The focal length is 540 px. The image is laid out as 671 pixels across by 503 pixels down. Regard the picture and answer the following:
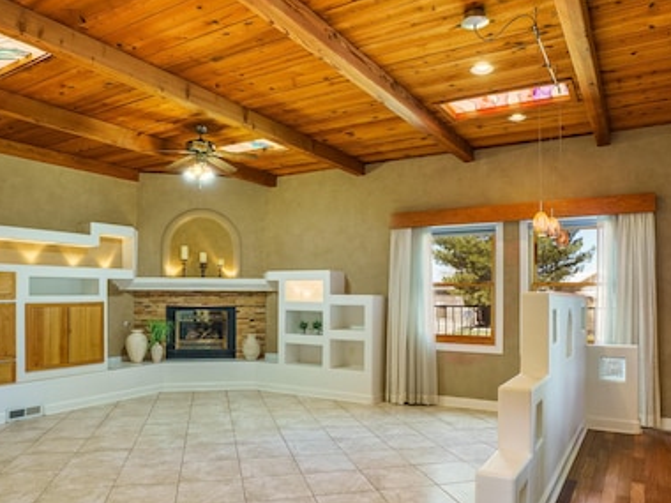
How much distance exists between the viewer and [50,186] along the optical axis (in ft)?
21.4

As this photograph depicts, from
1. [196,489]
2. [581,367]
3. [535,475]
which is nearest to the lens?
[535,475]

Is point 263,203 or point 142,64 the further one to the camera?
point 263,203

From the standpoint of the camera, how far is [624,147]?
18.2 feet

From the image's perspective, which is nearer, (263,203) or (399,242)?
(399,242)

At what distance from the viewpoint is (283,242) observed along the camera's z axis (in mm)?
7690

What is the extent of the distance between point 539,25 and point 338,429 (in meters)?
3.77

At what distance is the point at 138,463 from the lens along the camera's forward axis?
406cm

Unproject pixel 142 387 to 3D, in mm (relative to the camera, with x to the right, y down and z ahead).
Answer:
(-2437, 1727, 6729)

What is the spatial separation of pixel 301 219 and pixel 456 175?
225cm

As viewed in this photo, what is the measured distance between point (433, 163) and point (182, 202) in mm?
3457

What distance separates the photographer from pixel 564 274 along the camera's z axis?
5776mm

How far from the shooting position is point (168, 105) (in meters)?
5.04

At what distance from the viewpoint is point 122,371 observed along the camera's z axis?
6.51m

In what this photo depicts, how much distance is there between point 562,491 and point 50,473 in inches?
140

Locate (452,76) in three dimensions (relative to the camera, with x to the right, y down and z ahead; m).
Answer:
(0.93, -1.37, 4.37)

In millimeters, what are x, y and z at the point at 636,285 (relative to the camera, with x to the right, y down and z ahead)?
(2964, 340, 5254)

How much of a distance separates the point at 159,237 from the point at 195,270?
67 centimetres

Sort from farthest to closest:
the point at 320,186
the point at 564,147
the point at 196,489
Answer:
the point at 320,186, the point at 564,147, the point at 196,489

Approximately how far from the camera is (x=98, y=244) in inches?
262

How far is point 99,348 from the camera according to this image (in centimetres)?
649

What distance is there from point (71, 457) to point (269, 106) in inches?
135

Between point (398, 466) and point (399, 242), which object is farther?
point (399, 242)
